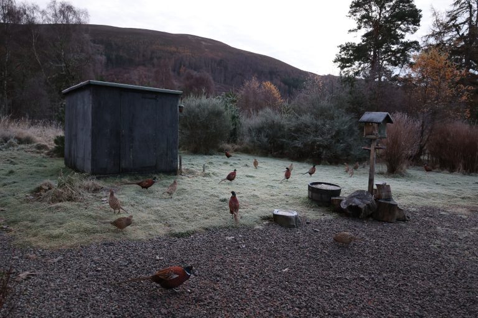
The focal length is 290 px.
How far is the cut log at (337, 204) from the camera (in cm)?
560.9
